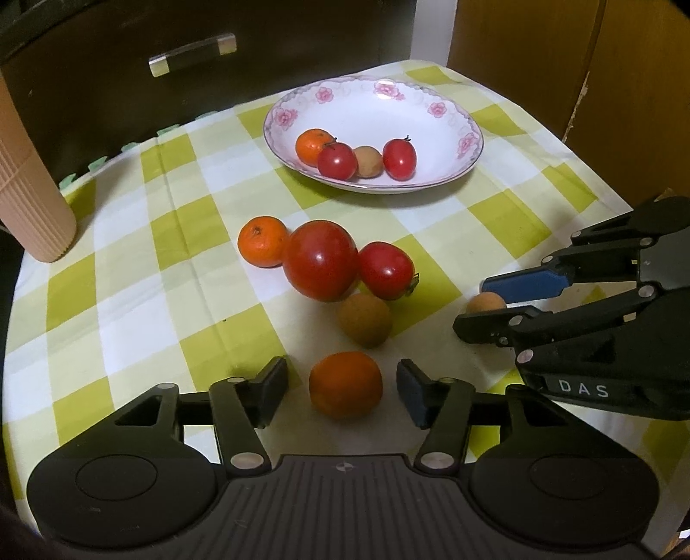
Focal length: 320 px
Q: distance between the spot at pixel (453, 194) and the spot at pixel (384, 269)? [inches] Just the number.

4.4

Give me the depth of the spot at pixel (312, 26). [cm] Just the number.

26.6

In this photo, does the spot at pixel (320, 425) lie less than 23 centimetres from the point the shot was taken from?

yep

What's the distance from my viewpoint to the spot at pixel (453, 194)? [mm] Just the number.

239

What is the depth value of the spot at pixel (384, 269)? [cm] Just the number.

17.5

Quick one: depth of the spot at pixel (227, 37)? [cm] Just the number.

22.7

